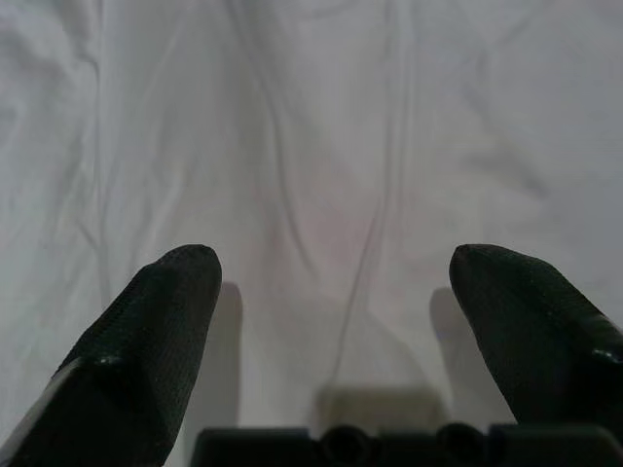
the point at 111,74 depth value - 18.4 cm
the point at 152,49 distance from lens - 18.1 cm
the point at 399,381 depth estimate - 12.5 cm
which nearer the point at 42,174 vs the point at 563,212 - the point at 563,212
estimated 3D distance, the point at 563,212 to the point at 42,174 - 20.8 cm
